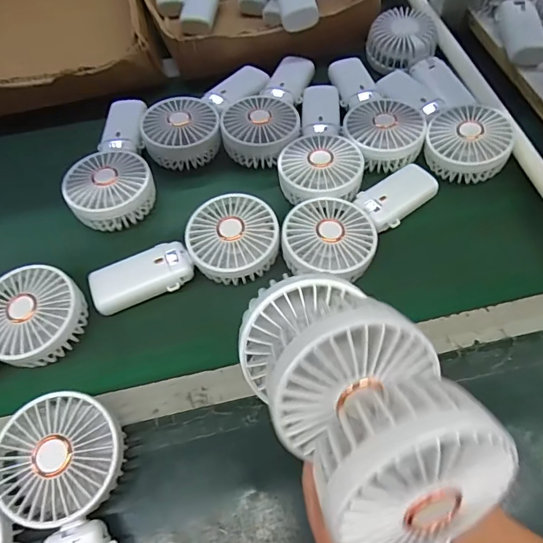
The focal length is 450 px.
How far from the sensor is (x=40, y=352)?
37.6 centimetres

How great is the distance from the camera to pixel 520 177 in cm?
47.4

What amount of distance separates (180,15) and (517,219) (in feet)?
1.64

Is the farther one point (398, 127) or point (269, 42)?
point (269, 42)

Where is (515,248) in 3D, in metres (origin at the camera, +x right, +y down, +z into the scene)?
(0.249, -0.023, 0.454)

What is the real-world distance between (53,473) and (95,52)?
604mm

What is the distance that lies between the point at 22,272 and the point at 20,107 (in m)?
0.27

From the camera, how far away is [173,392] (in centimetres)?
38.4

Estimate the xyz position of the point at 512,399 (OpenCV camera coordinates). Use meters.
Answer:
(0.197, 0.105, 0.365)

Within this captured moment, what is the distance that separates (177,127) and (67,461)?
343 millimetres

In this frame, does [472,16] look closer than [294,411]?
No

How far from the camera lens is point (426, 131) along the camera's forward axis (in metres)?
0.47

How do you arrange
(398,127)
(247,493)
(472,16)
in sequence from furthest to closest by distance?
(472,16), (398,127), (247,493)

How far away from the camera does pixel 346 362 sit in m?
0.23

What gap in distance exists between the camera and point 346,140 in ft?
1.55

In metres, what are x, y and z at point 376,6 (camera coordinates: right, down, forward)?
(0.135, -0.341, 0.573)

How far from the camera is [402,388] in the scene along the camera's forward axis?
223mm

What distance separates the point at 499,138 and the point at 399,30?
204mm

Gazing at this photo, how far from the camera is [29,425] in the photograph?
1.064 feet

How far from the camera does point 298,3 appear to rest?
531 mm

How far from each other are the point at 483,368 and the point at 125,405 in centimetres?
30.4

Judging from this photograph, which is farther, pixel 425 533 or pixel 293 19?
pixel 293 19

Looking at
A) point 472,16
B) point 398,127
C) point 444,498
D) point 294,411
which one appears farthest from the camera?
point 472,16
